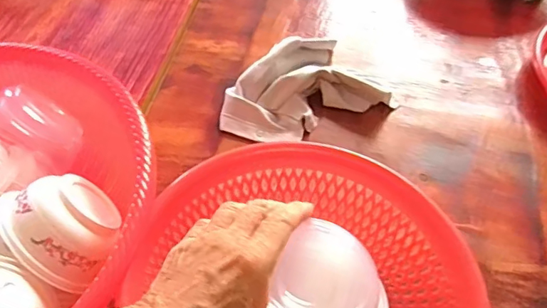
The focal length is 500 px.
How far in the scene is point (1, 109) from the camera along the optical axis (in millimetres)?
451

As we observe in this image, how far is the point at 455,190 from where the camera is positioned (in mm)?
544

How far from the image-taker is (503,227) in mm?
519

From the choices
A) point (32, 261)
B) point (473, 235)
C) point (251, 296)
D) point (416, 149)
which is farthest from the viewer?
point (416, 149)

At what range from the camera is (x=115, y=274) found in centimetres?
34.5

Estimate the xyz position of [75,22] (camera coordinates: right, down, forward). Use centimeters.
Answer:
(-28.4, -18.8, 69.2)

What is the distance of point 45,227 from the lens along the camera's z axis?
1.241 ft

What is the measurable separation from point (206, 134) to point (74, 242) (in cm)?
22.5

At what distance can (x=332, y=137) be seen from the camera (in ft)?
1.906

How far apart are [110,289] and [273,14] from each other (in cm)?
48.0

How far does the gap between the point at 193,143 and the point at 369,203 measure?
211 mm

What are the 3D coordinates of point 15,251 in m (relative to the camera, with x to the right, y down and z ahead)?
(-0.195, 0.074, 0.366)

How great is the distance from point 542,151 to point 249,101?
1.061ft

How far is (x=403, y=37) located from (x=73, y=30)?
1.488 ft

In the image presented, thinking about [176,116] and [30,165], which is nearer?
[30,165]

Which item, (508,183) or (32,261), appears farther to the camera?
(508,183)

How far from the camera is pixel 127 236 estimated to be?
0.357m

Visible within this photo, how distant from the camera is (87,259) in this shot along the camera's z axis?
1.282ft

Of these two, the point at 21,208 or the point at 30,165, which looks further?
the point at 30,165

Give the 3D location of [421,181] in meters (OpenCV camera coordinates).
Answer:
(0.153, 0.029, 0.549)

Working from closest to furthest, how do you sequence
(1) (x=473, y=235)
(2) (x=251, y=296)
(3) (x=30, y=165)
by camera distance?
(2) (x=251, y=296) → (3) (x=30, y=165) → (1) (x=473, y=235)

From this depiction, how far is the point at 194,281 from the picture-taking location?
28.2 centimetres

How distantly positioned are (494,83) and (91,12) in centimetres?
55.0
